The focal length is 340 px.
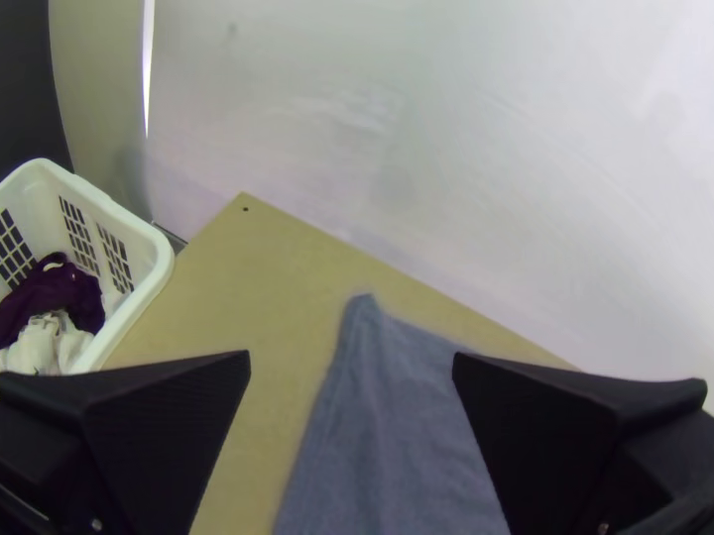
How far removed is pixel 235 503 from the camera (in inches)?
8.76

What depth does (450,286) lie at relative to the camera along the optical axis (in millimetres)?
578

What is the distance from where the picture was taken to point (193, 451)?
0.222 feet

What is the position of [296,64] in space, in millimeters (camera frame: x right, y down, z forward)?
(-85, -288, 419)

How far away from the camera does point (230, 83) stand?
0.474 m

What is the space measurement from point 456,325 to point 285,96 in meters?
0.404

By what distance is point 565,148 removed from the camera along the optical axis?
0.356 metres

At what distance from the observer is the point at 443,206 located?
0.487m

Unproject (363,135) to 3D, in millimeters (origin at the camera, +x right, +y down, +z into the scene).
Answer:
(10, -187, 460)

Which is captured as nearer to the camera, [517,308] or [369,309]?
[369,309]

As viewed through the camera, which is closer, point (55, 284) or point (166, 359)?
point (166, 359)

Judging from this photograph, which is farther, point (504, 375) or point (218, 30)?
point (218, 30)

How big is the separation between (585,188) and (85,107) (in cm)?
117.8

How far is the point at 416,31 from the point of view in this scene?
33.5 cm

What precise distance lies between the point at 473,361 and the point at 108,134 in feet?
3.310

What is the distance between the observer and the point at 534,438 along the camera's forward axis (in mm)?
62

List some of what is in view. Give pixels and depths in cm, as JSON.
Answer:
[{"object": "white laundry basket", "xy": [131, 247], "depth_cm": 36.2}, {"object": "shirt", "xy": [389, 426], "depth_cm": 30.6}]

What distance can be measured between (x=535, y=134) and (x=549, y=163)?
0.147 ft
